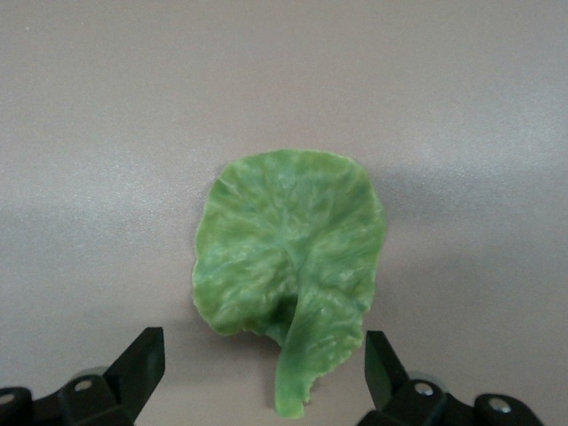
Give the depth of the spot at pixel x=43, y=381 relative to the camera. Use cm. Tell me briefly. Approximately 19.5 centimetres.
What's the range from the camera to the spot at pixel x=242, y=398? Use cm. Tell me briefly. I'd say 20.2 centimetres.
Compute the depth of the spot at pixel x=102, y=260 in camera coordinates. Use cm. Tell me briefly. I'd estimate 19.4 centimetres.
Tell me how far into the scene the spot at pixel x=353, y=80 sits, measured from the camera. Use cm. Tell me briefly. Roughly 19.5 centimetres from the viewpoint.
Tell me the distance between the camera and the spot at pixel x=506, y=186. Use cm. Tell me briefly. I'd say 20.3 centimetres.
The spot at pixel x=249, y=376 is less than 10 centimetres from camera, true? nope
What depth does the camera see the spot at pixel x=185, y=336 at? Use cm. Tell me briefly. Roughly 19.8 centimetres.
